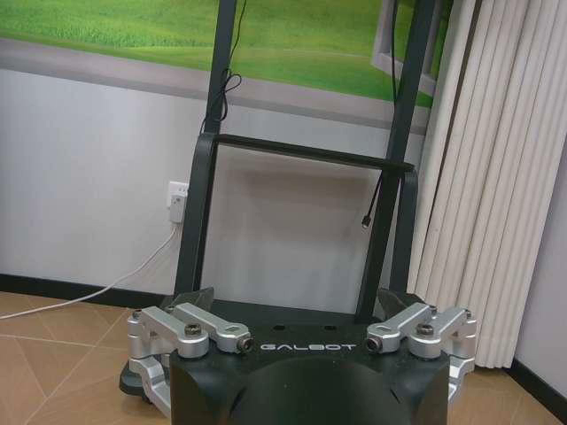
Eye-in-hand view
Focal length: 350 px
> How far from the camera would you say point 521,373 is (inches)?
Around 40.3in.
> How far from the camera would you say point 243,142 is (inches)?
Around 29.9in.
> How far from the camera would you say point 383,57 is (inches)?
Around 40.7in.
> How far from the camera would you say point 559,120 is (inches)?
Around 37.0in.
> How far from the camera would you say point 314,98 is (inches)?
Around 41.2in.
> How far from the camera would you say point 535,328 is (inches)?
Around 39.7in.
